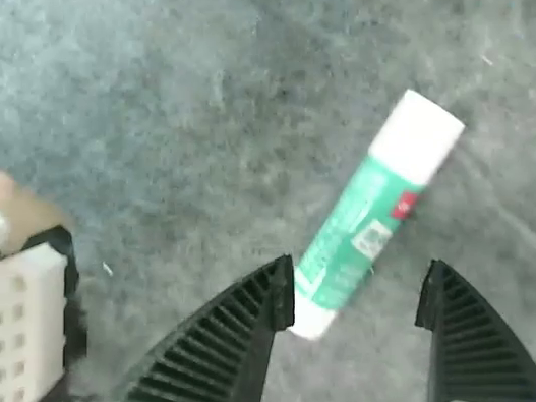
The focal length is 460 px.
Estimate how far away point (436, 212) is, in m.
0.153
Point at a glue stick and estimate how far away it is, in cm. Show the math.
Location: (373, 217)
Edge pixels: (337, 201), (392, 236)
Span in the image = √((392 − 337)² + (236 − 201)²) = 65 px
Actual span ≈ 2.0 cm
Depth = focal length × actual span ÷ span in the image = 460 × 2.0 ÷ 65 = 14.2 cm
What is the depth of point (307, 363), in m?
0.171
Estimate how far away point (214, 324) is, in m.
0.101
